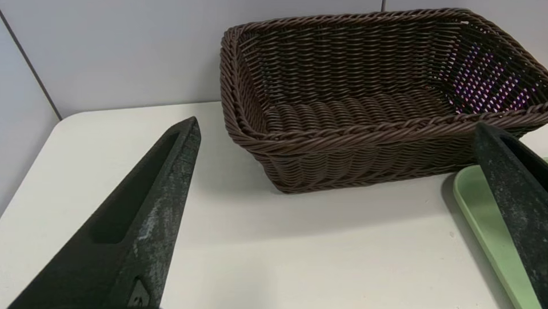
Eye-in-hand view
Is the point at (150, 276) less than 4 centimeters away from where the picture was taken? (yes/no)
no
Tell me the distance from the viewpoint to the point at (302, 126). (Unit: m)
Approximately 0.418 meters.
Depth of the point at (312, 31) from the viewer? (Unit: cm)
Somewhere near 40.5 centimeters.
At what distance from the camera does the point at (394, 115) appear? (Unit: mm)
It's 424 millimeters away.
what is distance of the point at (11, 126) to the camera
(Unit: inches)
15.7 inches, roughly.
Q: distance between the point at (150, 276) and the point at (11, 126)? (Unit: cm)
Somewhere around 39.9 centimeters.
